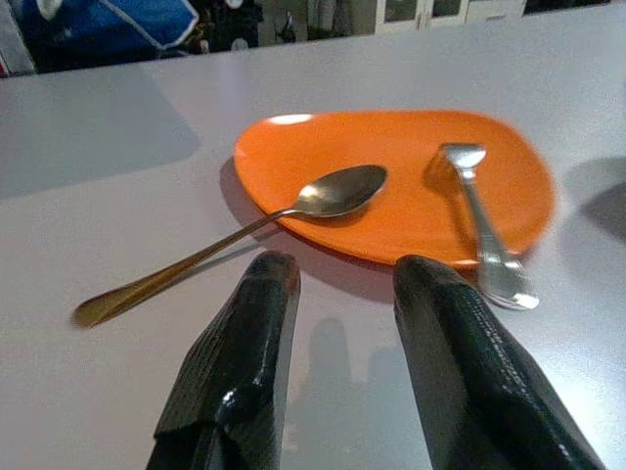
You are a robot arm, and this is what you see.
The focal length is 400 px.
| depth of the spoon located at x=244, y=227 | 7.9 in |
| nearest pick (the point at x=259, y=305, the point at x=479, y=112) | The point at x=259, y=305 |
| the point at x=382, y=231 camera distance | 7.8 in |
